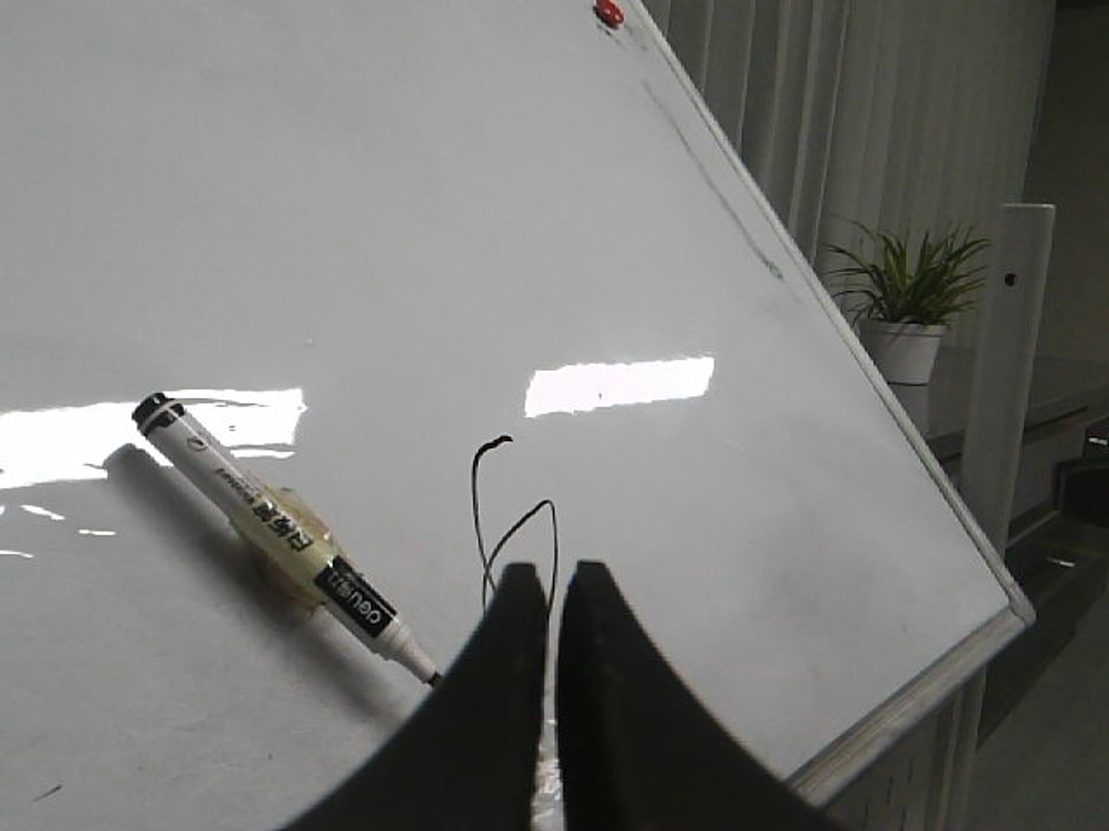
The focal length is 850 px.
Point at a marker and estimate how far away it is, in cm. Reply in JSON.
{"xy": [271, 518], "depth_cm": 28.0}
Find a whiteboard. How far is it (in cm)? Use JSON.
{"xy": [399, 234], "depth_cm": 42.9}
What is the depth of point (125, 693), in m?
0.249
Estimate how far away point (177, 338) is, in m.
0.323
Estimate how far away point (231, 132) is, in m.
0.393
